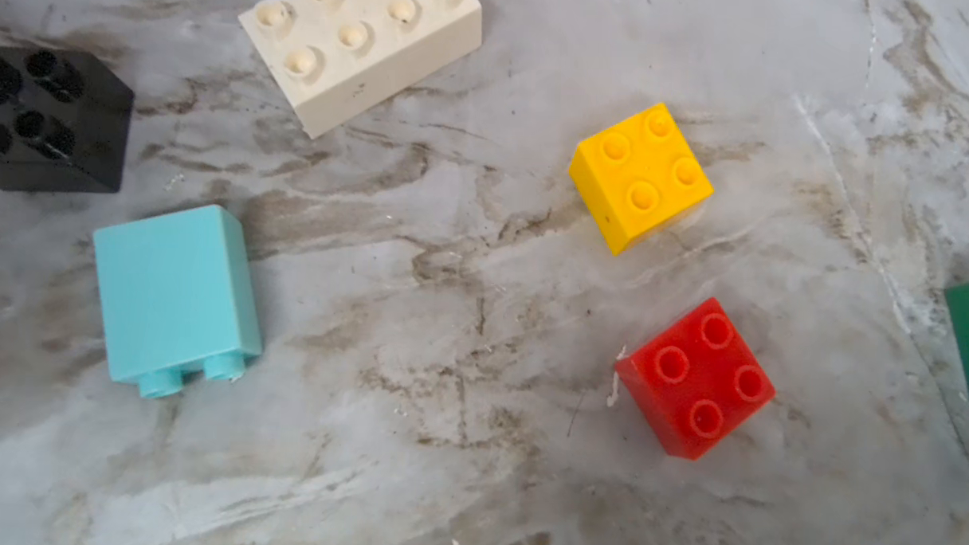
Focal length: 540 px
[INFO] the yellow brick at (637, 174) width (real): 3.5 centimetres
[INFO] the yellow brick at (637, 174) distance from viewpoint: 16.2 centimetres
